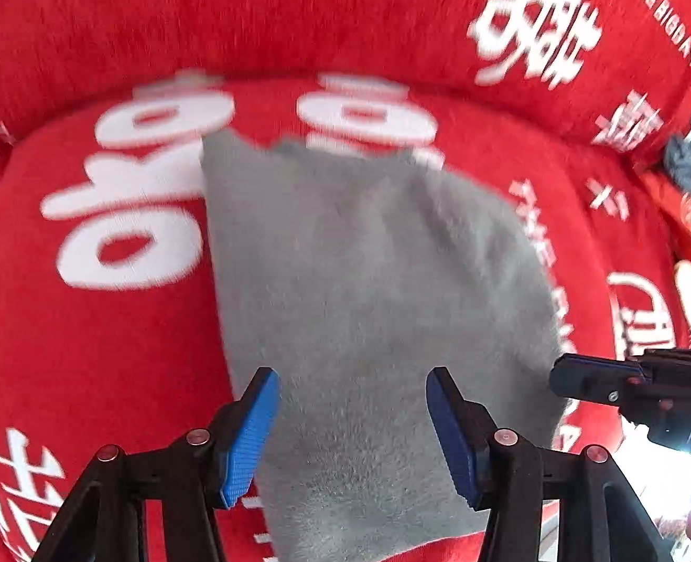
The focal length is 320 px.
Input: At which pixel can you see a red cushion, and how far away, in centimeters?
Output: (86, 351), 16.9 cm
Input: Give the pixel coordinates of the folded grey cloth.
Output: (376, 299)
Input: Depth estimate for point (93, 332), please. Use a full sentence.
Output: Seen from the camera, point (93, 332) lies at a depth of 17.5 cm.
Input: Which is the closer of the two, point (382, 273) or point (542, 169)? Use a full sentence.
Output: Depth-wise, of point (382, 273) and point (542, 169), the nearer is point (382, 273).
